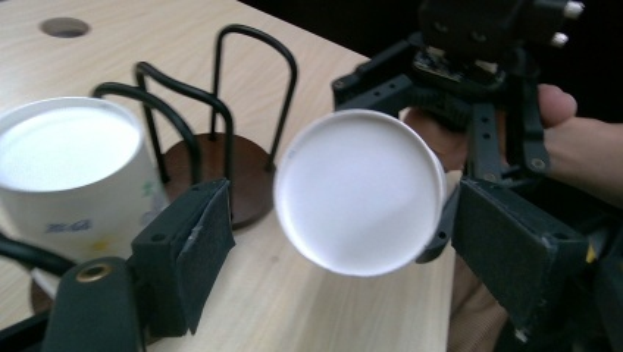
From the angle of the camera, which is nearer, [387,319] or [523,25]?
[523,25]

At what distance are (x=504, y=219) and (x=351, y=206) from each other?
0.140 feet

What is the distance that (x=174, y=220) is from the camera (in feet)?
0.240

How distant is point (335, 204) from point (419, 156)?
3.0 centimetres

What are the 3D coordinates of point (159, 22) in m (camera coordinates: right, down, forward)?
(-0.212, -0.214, 0.439)

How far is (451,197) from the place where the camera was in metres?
0.142

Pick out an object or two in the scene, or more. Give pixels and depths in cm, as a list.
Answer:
- cup (360, 192): 10.1 cm

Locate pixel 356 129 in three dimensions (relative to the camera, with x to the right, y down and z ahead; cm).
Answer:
(1.4, -1.5, 10.2)

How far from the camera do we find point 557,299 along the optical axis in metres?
0.064

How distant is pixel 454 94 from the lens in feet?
0.572

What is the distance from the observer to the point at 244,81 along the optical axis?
15.80 inches

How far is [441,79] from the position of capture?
174 millimetres

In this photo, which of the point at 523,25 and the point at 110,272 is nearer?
the point at 110,272

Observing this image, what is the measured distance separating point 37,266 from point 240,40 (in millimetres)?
425

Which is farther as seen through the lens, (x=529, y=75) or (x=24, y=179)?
(x=529, y=75)

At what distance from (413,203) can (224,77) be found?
35.8 centimetres

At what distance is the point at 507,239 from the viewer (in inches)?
2.87

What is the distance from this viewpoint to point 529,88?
157 mm
